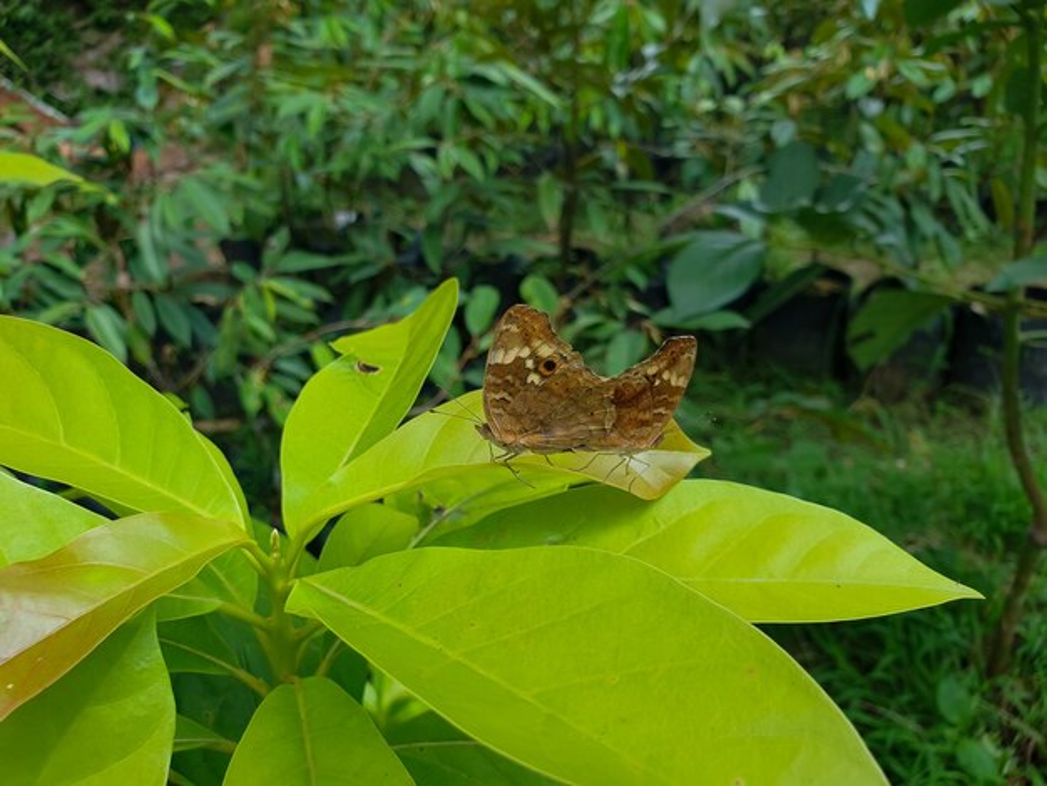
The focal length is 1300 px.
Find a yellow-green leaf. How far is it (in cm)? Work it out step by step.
Location: (735, 551)
Edges: (439, 541), (980, 596)
Span in pixels = sqrt((980 - 439)^2 + (596 - 541)^2) = 544 px
True span ≈ 11.6 cm
Depth = focal length * true span / span in pixels = 1300 * 11.6 / 544 = 27.7 cm
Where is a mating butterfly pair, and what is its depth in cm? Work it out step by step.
Location: (574, 392)
Edges: (484, 385), (679, 400)
Span in pixels = sqrt((679 - 484)^2 + (400 - 385)^2) = 196 px
True span ≈ 4.7 cm
Depth = focal length * true span / span in pixels = 1300 * 4.7 / 196 = 31.2 cm
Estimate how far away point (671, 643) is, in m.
0.233
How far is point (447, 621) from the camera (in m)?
0.242
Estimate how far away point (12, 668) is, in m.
0.230
